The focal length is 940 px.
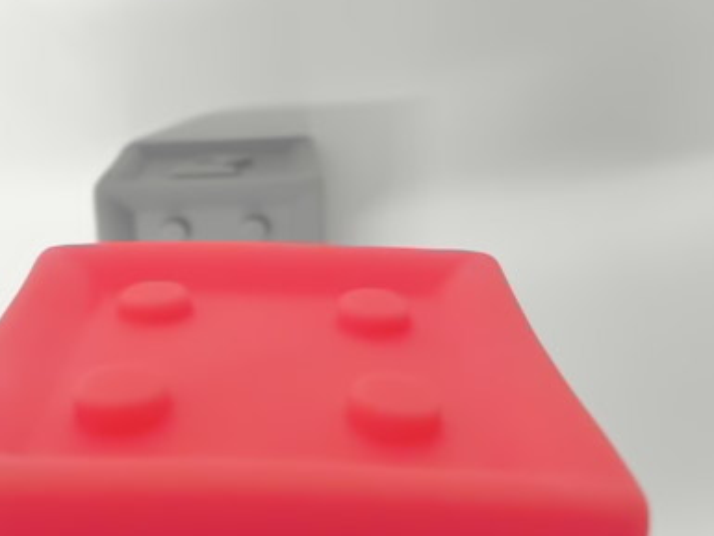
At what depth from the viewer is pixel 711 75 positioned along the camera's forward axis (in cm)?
27.4

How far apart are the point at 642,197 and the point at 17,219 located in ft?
0.603

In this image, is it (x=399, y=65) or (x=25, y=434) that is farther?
(x=399, y=65)

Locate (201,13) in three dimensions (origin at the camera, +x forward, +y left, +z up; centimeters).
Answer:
(25.8, 4.3, 7.1)

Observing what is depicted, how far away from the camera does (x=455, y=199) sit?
0.915 feet

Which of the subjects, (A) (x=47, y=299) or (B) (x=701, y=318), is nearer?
(A) (x=47, y=299)

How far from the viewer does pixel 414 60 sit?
0.266m

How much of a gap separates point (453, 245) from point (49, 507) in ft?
0.737

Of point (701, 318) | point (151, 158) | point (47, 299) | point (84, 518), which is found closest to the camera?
point (84, 518)

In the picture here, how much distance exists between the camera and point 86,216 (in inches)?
10.71

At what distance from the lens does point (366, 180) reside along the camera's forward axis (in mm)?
275

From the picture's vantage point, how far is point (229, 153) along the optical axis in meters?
0.264

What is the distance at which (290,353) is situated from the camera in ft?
0.277

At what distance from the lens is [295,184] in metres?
0.223

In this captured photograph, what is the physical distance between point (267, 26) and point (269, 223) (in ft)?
0.218

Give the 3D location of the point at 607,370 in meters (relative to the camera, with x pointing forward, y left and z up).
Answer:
(0.299, -0.077, -0.032)

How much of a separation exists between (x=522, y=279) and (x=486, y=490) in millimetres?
223

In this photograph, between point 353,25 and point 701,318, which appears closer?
point 353,25

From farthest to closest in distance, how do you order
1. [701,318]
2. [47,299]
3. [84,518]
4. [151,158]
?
[701,318]
[151,158]
[47,299]
[84,518]

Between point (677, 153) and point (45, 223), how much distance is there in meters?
0.185

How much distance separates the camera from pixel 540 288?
289 millimetres

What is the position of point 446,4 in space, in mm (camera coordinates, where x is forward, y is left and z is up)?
(262, -24, 73)

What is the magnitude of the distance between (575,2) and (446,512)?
223 millimetres
